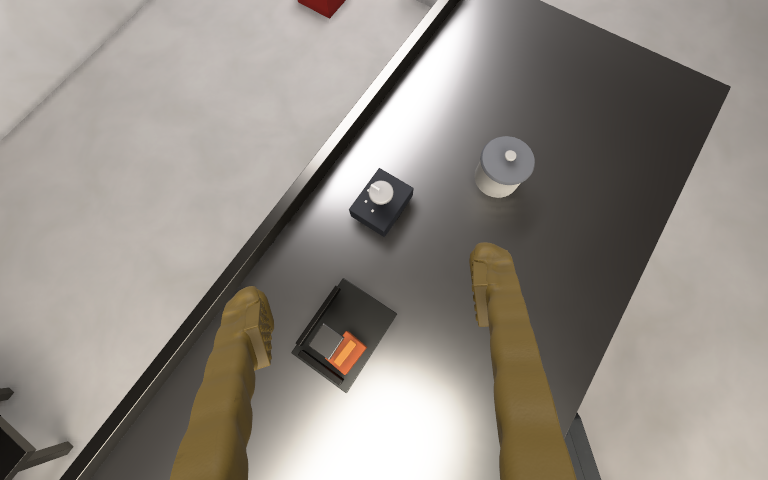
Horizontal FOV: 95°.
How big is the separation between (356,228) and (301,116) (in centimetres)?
138.1

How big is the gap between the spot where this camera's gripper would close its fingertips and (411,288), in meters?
0.653

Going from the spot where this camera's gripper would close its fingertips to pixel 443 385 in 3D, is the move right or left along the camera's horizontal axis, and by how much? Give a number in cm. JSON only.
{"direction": "right", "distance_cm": 13.5}

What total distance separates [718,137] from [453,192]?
1.981 meters

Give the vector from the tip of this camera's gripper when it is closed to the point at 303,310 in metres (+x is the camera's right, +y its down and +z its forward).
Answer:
(-0.178, 0.139, 0.635)

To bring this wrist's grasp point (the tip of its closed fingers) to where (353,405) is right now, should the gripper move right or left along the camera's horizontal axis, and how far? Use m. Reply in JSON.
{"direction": "left", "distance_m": 0.058}

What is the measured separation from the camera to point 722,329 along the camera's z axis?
64.23 inches

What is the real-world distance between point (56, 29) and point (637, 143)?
2822 millimetres

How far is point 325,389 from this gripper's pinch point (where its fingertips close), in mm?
671

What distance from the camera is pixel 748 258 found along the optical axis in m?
1.719

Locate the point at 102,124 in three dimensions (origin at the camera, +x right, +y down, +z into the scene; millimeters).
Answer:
(-1610, -661, 2009)

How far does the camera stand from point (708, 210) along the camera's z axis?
5.875 feet

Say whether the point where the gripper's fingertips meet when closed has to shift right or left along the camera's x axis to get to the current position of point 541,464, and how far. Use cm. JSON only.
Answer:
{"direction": "right", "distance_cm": 3.4}

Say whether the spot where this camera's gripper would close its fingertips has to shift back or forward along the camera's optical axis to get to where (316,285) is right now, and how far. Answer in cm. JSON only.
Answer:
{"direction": "forward", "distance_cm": 65.0}

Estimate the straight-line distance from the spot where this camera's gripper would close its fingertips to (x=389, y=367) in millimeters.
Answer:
650

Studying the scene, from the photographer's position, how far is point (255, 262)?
2.725ft

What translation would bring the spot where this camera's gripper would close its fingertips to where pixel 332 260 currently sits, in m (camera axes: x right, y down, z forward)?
(-0.116, 0.026, 0.666)

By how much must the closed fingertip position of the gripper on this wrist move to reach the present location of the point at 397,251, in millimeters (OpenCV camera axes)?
(39, 4, 668)

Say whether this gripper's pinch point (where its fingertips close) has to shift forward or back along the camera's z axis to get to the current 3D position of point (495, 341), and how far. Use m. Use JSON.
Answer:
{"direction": "back", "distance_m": 0.074}

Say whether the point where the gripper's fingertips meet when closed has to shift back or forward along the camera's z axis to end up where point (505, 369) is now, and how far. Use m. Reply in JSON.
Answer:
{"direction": "back", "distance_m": 0.085}
